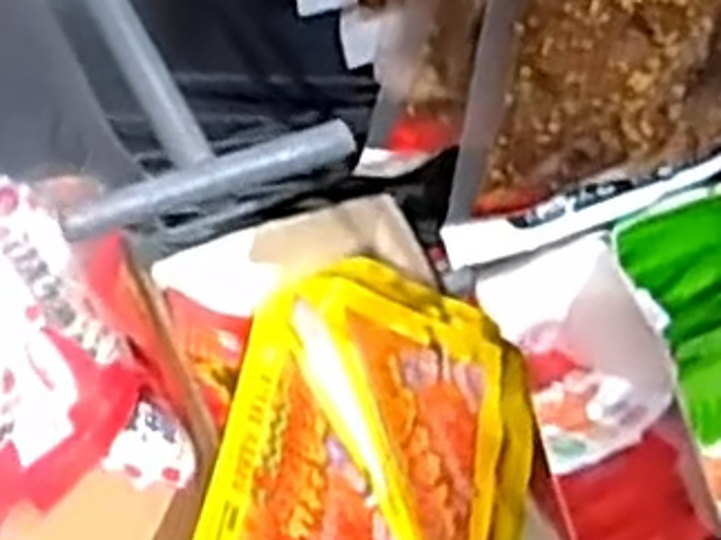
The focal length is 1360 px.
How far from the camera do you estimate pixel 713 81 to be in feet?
1.807

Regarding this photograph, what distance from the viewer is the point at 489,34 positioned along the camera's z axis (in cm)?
49.8

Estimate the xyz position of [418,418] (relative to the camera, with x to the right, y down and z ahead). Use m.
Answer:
(0.032, 0.084, 0.785)

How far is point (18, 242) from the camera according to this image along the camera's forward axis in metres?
0.777

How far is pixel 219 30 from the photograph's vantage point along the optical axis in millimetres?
846

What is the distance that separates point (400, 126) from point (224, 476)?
23.5 cm

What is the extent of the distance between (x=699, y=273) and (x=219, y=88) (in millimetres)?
311

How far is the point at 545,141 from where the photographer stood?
53.6cm

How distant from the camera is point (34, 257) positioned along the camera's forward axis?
30.45 inches

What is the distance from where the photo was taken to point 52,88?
862 millimetres

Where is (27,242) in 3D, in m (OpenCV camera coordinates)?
(-0.193, -0.016, 0.774)

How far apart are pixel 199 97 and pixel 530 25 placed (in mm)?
403

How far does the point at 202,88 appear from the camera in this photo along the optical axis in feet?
2.808

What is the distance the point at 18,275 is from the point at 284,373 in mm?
171

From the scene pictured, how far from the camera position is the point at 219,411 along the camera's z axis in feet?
2.489

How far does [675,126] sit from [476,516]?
0.274m

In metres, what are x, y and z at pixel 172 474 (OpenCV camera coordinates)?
(-0.112, 0.122, 0.805)
